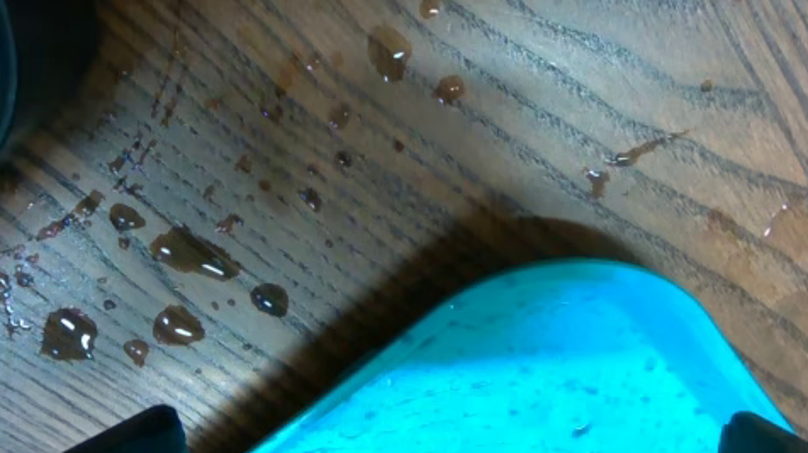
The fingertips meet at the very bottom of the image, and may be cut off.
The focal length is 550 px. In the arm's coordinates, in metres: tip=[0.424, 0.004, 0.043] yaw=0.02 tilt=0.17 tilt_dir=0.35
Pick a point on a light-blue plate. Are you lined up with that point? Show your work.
Light-blue plate: at (520, 430)
Where the gripper would land: (423, 333)
Error right in the image: about 0.029 m
Error up in the image: about -0.043 m
Image right, in the arm's axes = (cos(yaw), sin(yaw)) = (cos(0.02), sin(0.02)) = (1.000, 0.020)
Image up, in the arm's axes = (-sin(yaw), cos(yaw)) = (-0.020, 1.000)
Move = error right * image right + error up * image up = 0.029 * (1.000, 0.020) + (-0.043) * (-0.020, 1.000) = (0.030, -0.042) m
Target = tip + move = (0.424, 0.004) + (0.030, -0.042) = (0.454, -0.038) m
Length of the move = sqrt(0.030^2 + (-0.042)^2) = 0.052 m
Lined up (within 0.02 m)? 0.052 >= 0.02, so no
